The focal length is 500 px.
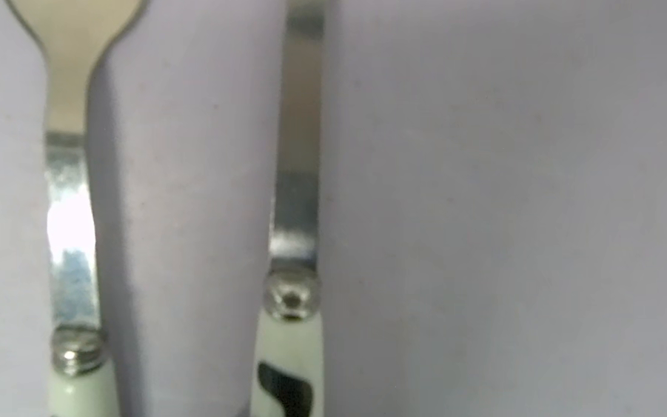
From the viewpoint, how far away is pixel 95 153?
73 millimetres

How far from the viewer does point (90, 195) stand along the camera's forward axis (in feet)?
0.246

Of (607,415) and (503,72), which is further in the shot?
(607,415)

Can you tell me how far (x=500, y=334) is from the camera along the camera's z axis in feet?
0.287

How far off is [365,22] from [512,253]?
1.61 inches

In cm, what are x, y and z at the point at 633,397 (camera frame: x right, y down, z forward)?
(5.2, 3.0, 9.3)

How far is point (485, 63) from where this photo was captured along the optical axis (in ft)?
0.231

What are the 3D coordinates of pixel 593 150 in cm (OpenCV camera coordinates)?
(3.7, -0.8, 7.6)

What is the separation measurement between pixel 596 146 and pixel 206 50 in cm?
5.8

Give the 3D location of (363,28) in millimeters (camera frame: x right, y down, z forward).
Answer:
(4, -23, 68)

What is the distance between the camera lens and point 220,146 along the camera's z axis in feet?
0.240

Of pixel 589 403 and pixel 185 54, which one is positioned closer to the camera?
pixel 185 54

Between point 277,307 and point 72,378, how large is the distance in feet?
0.120

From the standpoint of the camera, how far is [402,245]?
8.1 centimetres

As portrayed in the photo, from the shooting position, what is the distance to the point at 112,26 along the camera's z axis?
6.6 cm

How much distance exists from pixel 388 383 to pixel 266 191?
40 millimetres

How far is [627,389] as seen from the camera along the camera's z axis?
9.3cm

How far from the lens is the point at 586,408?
9.4 centimetres

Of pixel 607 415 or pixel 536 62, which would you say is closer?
pixel 536 62

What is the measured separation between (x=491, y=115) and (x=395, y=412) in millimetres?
52
